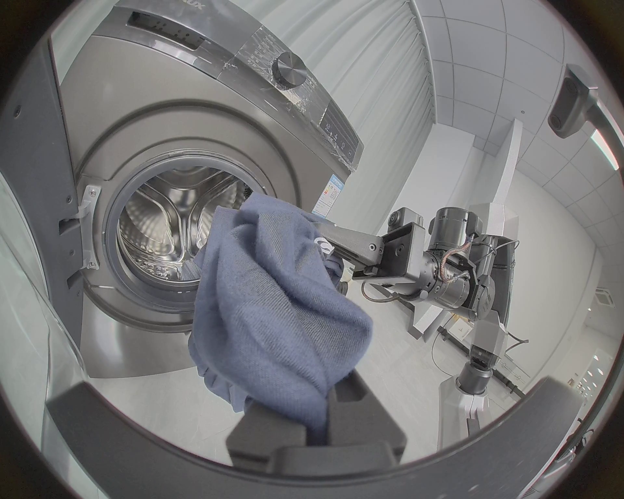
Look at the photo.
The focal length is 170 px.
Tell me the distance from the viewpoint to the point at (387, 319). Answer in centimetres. 163.5 centimetres
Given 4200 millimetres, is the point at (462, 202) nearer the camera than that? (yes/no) yes
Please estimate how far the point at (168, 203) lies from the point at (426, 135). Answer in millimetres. 3328 millimetres
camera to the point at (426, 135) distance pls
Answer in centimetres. 208.8 centimetres
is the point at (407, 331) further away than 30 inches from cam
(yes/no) yes
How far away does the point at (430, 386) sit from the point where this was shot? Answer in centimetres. 90.1 centimetres
